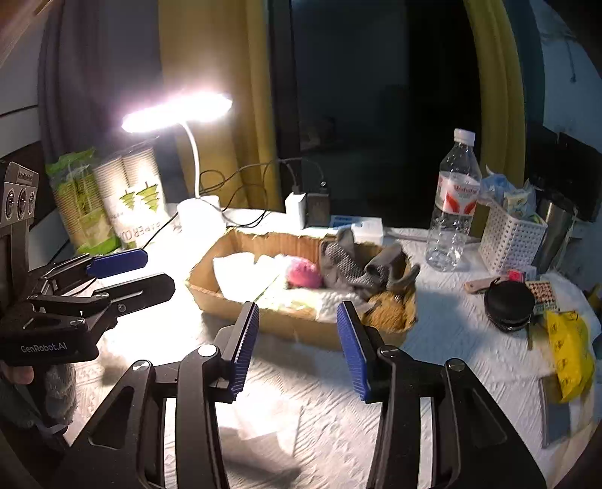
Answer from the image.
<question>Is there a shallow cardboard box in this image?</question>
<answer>Yes.</answer>
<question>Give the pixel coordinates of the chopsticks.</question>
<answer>No chopsticks in view, so I can't say.</answer>
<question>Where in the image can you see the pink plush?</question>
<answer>(303, 274)</answer>
